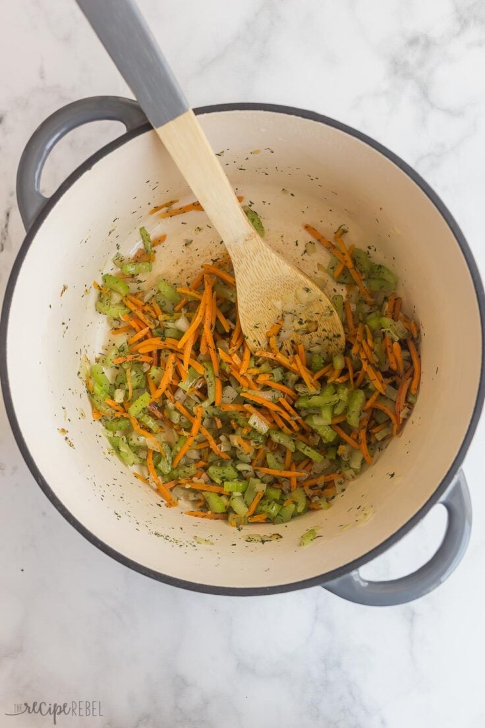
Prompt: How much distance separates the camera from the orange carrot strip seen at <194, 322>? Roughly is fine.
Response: approximately 53 centimeters

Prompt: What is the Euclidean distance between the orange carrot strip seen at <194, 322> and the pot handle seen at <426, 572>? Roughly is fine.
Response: approximately 21 centimeters

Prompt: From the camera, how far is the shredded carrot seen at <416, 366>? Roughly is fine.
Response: approximately 52 centimeters

